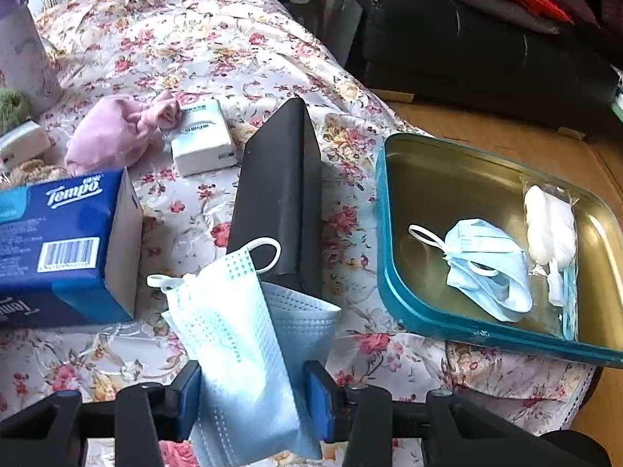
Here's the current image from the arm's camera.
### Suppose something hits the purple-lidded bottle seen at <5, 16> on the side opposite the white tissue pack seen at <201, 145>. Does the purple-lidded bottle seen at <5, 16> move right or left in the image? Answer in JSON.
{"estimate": "right"}

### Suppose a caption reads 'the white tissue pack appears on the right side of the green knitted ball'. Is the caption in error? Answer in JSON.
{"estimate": "no"}

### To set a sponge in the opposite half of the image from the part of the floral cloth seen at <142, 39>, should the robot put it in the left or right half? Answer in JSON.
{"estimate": "right"}

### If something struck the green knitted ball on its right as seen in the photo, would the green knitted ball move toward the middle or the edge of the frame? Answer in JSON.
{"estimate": "the edge"}

